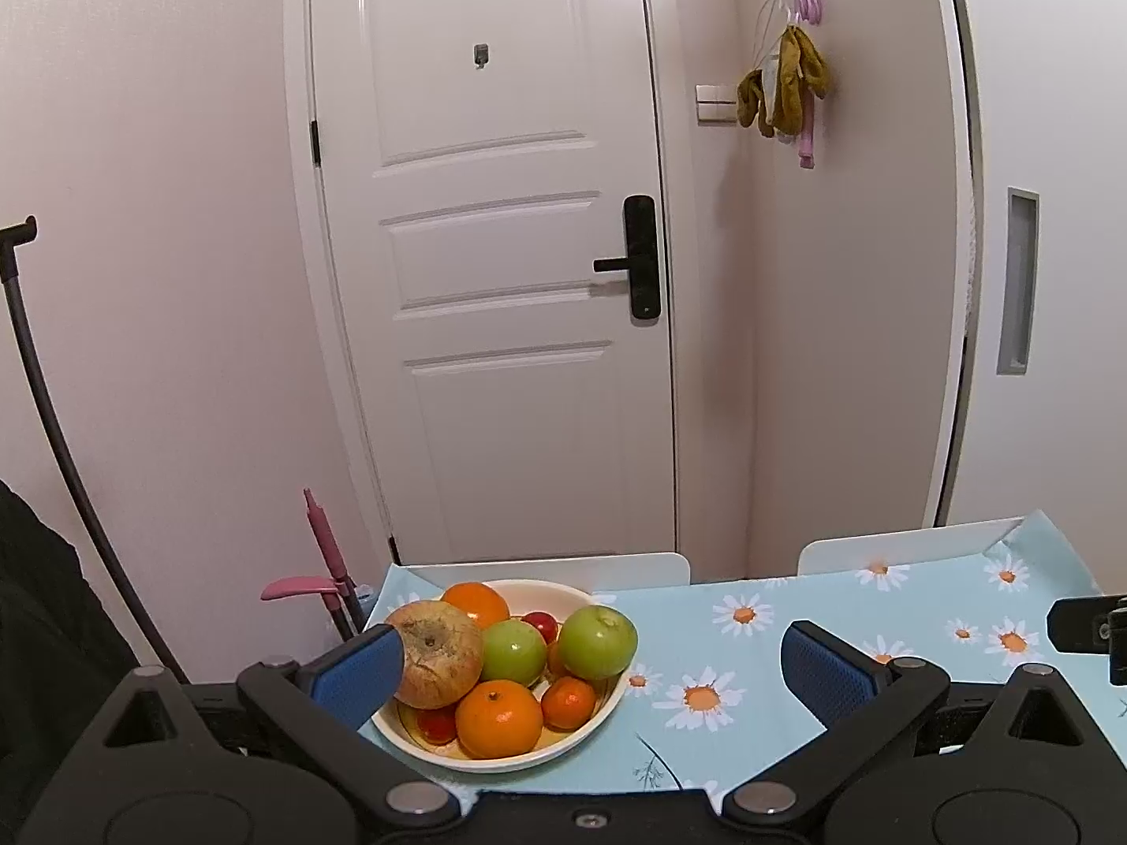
1. What does the smaller orange at (570, 697) measure across, in centimetres?
approx. 3.4cm
